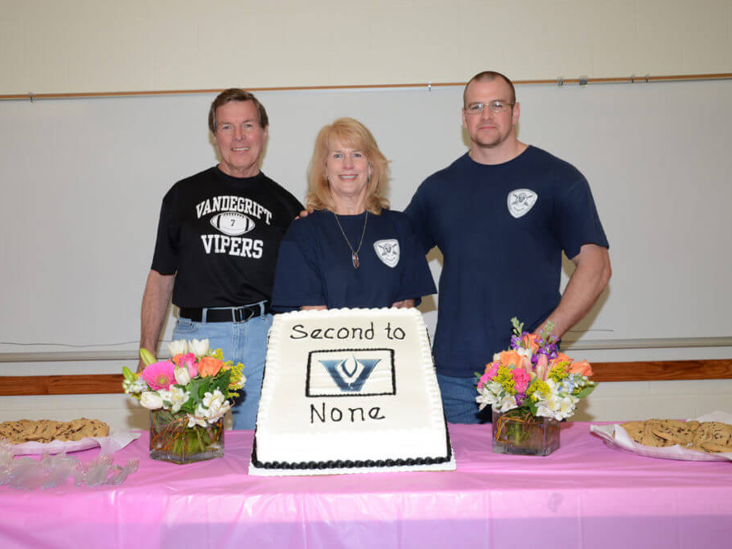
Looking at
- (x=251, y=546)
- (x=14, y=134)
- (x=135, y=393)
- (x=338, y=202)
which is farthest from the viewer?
(x=14, y=134)

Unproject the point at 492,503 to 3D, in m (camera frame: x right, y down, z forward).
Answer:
(0.28, 0.51, 1.35)

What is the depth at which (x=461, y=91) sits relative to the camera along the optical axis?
365 cm

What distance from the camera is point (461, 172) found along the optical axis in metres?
2.47

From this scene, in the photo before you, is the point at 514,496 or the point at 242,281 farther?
the point at 242,281

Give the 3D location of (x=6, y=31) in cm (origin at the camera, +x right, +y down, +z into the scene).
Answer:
(-217, -147, 358)

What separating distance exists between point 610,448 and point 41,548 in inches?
57.2

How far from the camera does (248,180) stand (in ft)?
8.57

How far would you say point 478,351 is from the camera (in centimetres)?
224

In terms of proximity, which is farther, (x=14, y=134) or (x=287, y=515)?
(x=14, y=134)

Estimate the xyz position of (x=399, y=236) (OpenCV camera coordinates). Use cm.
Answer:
(12, -14, 219)

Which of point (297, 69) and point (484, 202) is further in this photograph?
point (297, 69)

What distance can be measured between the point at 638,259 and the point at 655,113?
869 millimetres

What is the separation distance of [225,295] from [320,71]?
5.95 ft

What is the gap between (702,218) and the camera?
3632mm

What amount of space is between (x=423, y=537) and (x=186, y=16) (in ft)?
10.9

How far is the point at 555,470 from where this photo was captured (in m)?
1.47

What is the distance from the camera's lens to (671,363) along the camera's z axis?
361 centimetres

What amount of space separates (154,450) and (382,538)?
0.67 meters

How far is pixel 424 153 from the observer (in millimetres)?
3644

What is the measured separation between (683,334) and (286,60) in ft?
9.40

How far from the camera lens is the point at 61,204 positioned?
354 centimetres

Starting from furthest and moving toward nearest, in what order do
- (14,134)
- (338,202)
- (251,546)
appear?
(14,134), (338,202), (251,546)
